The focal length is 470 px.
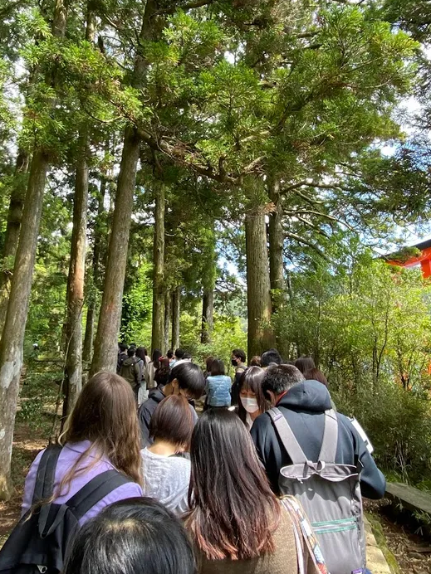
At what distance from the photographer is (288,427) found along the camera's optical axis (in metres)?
2.48

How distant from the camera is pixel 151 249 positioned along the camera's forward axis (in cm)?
1560

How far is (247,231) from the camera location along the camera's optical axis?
939 centimetres

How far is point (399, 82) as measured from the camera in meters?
4.36

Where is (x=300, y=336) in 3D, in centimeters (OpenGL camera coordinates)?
(144, -80, -840)

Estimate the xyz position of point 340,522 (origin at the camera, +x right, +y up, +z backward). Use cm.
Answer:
(55, -104, -228)

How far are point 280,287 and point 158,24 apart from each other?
20.0 feet

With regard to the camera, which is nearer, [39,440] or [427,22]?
[427,22]

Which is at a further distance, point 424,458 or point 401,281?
point 401,281

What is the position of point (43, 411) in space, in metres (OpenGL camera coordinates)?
(-3.02, -2.11, -8.24)

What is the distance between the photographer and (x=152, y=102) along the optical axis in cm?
495

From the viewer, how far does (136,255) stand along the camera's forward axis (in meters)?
16.6

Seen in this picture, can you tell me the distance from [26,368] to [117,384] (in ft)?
29.4

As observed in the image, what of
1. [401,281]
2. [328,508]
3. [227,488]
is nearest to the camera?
[227,488]

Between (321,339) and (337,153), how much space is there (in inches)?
155

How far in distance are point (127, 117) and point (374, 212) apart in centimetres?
556

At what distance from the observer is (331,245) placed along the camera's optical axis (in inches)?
470

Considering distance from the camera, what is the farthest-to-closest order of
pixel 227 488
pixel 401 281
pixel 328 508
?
pixel 401 281, pixel 328 508, pixel 227 488

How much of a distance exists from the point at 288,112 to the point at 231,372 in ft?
40.6

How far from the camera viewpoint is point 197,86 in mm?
4671

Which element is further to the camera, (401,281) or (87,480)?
(401,281)

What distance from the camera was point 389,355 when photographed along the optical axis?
716cm

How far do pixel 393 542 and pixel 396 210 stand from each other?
4.07 metres
